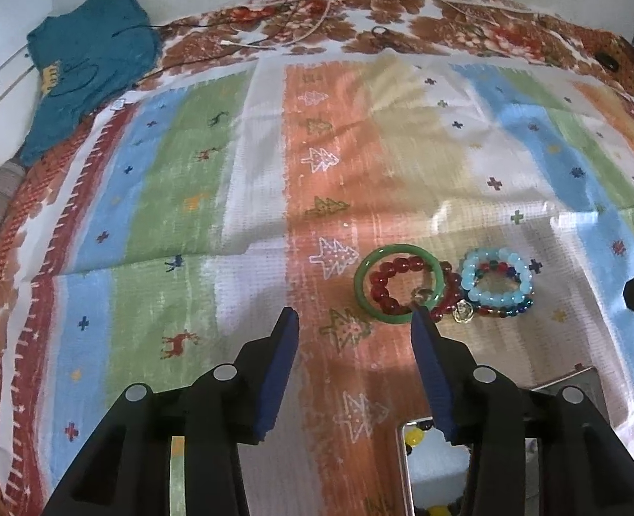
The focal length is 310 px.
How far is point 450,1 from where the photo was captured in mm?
567

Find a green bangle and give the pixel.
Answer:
(368, 296)

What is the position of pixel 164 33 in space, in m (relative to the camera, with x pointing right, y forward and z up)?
(-0.447, 0.608, 0.599)

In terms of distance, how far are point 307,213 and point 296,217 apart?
0.039 feet

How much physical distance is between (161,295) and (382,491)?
24.0 centimetres

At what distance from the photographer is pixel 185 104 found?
0.44 metres

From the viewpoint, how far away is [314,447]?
0.18 m

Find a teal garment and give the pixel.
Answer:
[87, 59]

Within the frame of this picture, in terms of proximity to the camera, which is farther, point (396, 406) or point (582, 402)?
point (396, 406)

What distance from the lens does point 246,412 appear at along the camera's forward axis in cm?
7.1

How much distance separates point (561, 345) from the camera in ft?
0.65

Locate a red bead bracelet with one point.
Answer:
(389, 273)

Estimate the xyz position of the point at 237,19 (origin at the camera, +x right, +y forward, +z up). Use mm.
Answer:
(-229, 606, 601)

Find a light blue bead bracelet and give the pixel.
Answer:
[499,298]

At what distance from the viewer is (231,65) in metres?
0.50

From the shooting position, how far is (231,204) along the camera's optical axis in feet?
1.02

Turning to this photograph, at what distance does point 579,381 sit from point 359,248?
21.1 cm

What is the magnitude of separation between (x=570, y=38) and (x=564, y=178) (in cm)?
75.0

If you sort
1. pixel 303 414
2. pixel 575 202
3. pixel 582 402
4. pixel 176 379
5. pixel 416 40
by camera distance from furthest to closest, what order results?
1. pixel 416 40
2. pixel 575 202
3. pixel 176 379
4. pixel 303 414
5. pixel 582 402

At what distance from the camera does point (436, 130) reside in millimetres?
351

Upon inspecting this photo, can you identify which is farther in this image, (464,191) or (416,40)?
(416,40)
